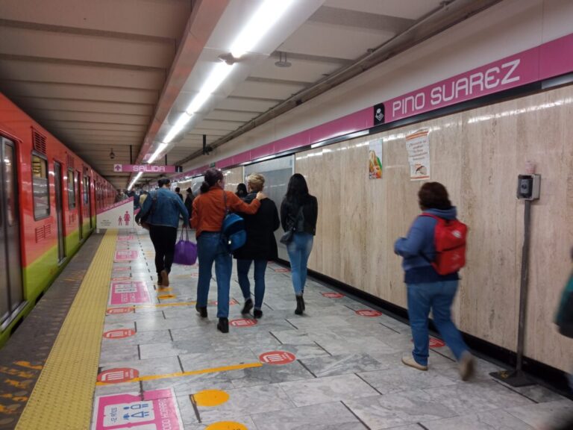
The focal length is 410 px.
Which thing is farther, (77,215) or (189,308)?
(77,215)

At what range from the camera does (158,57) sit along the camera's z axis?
4.57m

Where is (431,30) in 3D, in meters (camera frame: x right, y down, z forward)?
(1.36, -1.72, 3.81)

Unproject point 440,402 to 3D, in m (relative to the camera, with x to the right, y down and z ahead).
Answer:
(0.96, 1.17, 2.56)

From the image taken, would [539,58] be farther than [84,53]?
No

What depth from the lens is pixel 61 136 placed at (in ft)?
33.3

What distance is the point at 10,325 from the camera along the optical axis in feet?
11.7

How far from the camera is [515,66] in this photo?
9.66 feet

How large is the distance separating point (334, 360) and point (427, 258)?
3.66 ft

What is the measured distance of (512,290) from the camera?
304 cm

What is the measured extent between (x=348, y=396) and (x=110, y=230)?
1370 centimetres

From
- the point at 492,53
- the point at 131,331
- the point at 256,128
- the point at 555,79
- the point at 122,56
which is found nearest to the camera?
the point at 555,79

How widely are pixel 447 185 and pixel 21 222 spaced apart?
3978 mm

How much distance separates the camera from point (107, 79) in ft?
17.3

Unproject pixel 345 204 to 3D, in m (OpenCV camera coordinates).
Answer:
(0.78, -0.13, 5.38)

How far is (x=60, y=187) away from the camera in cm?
666

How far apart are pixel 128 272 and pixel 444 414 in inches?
214

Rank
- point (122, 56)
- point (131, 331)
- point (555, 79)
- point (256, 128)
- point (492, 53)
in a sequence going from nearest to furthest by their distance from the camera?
point (555, 79) < point (492, 53) < point (131, 331) < point (122, 56) < point (256, 128)

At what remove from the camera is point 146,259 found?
7.82 metres

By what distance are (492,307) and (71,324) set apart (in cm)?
382

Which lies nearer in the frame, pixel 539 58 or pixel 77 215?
pixel 539 58

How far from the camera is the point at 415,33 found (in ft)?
13.0

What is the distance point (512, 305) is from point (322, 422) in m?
1.72
